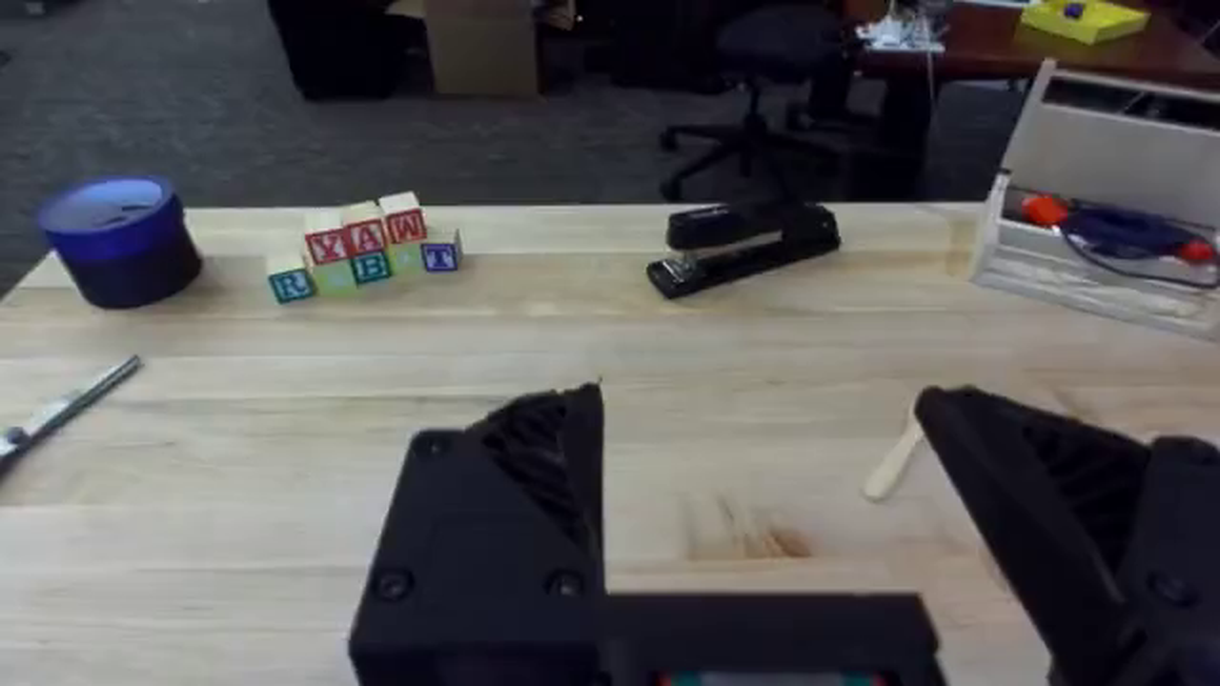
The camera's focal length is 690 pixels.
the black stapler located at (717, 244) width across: 0.06 meters.
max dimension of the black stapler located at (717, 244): 0.17 meters.
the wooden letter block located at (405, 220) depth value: 0.57 meters.
